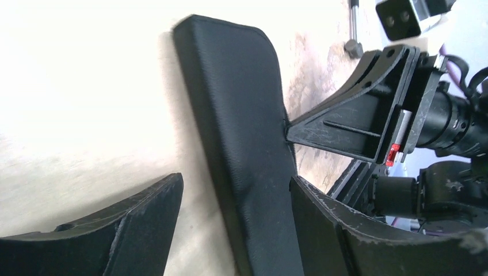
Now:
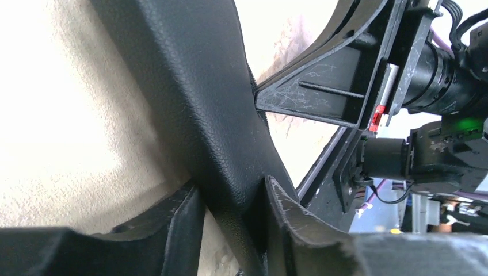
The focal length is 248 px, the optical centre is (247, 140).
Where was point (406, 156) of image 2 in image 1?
[417, 194]
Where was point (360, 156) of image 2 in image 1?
[371, 193]
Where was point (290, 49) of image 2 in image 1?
[304, 93]
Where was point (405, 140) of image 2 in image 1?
[415, 179]
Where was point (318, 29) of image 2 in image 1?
[328, 77]
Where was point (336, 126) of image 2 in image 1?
[347, 163]
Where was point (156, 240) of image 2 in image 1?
on the gripper
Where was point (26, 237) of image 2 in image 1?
on the gripper
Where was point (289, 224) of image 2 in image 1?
on the gripper
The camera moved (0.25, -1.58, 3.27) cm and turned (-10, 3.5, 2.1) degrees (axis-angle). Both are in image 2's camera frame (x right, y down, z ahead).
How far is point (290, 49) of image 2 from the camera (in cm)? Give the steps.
Same point in image 1: (304, 93)
Lens distortion: small
Corrected for the turn = (304, 93) rotated by (10, -3.5, -2.1) degrees = (288, 45)
Parallax in y = 45 − 49 = -4 px, too small to triangulate
Estimated depth ≈ 23.4 cm
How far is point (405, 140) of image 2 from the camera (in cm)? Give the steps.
Same point in image 1: (415, 179)
Lens distortion: small
Corrected for the turn = (415, 179) rotated by (10, -3.5, -2.1) degrees = (393, 129)
Parallax in x = 393 − 405 = -12 px
Pixels from centre = 393 − 247 = 146 px
Depth = (focal length × move right − pixels from centre × move ahead) / parallax = (248 × 0.25 − 146 × 3.27) / (-12) = (62 − 477.42) / (-12) = -415.42 / (-12) = 34.6 cm
